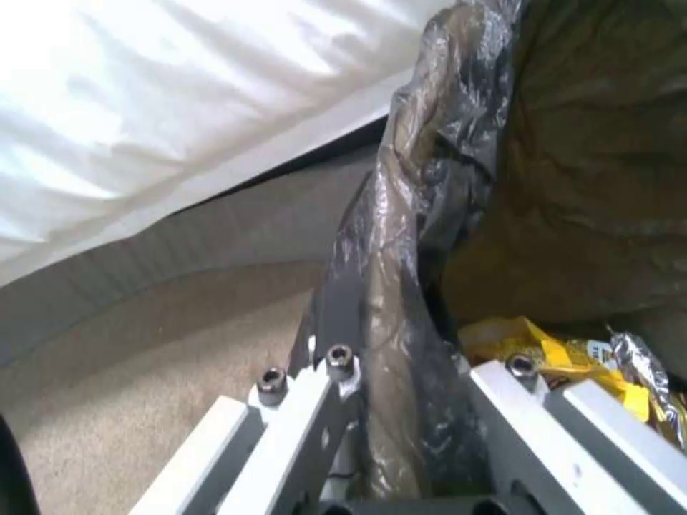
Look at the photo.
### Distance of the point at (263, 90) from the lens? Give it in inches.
around 14.1 inches

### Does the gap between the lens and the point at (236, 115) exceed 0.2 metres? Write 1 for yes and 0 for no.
1

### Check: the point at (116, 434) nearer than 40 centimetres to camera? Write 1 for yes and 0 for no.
0

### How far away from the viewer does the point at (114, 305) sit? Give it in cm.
around 71.4 centimetres

